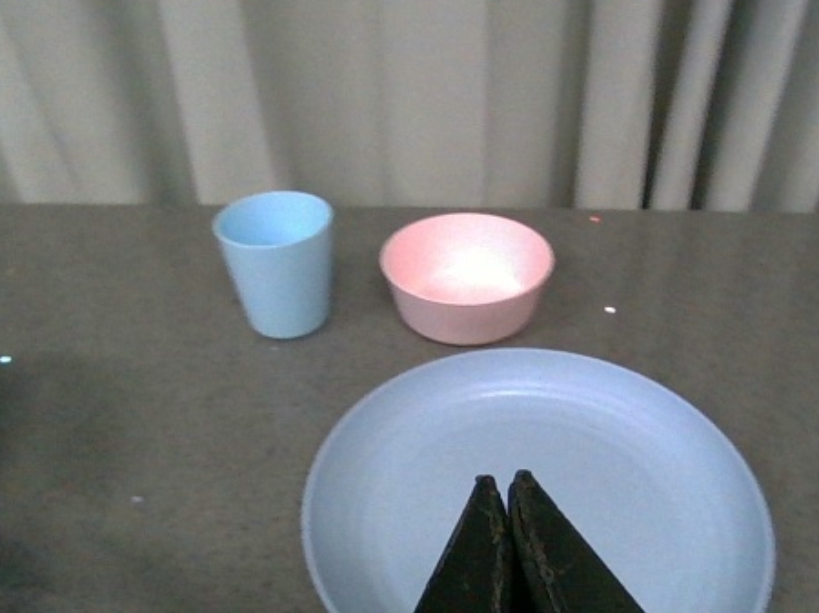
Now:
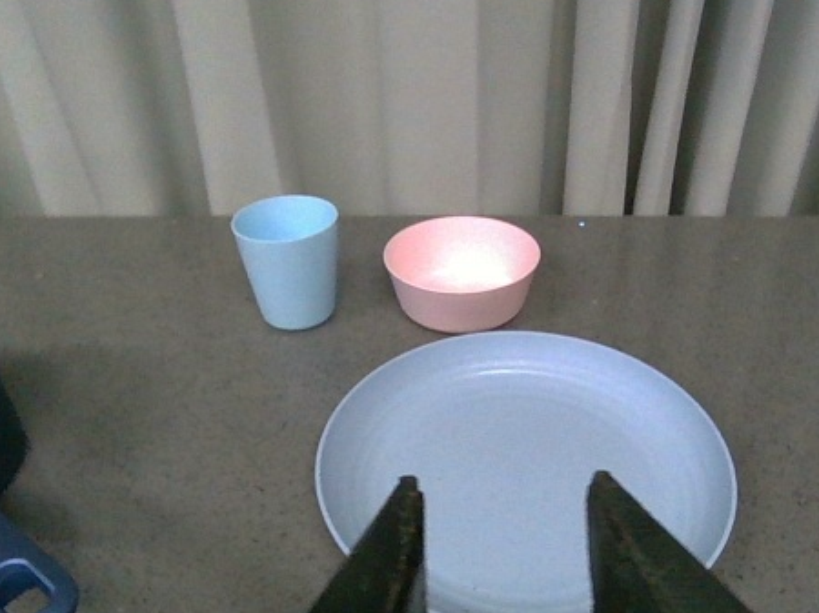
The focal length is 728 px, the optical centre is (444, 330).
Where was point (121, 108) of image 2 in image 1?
[99, 88]
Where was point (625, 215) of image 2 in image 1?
[642, 208]
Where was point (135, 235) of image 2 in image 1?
[116, 226]
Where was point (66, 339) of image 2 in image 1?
[37, 346]
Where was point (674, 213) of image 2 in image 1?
[695, 206]
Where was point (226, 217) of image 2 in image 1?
[214, 208]
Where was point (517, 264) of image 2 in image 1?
[527, 270]
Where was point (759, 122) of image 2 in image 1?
[790, 111]
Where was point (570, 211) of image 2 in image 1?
[582, 203]
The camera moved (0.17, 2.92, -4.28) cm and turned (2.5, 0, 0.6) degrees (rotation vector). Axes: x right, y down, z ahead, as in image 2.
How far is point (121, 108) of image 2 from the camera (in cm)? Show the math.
Same point in image 1: (99, 88)
Lens distortion: small
Without the rotation = (99, 88) rotated by (-2.5, 0, -0.6) degrees = (101, 126)
Parallax in x = 101 - 121 = -20 px
Pixels from centre = 101 - 444 = -343 px
Depth = (focal length * move right - pixels from centre * move ahead) / parallax = (728 * 0.17 - (-343) * (-4.28)) / (-20) = (123.76 - 1468.04) / (-20) = -1344.28 / (-20) = 67.2 cm
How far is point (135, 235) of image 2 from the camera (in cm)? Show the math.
Same point in image 1: (116, 226)
Lens distortion: small
Without the rotation = (116, 226) rotated by (-2.5, 0, -0.6) degrees = (117, 262)
Parallax in y = 262 - 235 = 27 px
Pixels from centre = 262 - 330 = -68 px
Depth = (focal length * move down - pixels from centre * move ahead) / parallax = (728 * 2.92 - (-68) * (-4.28)) / 27 = (2125.76 - 291.04) / 27 = 1834.72 / 27 = 68.0 cm
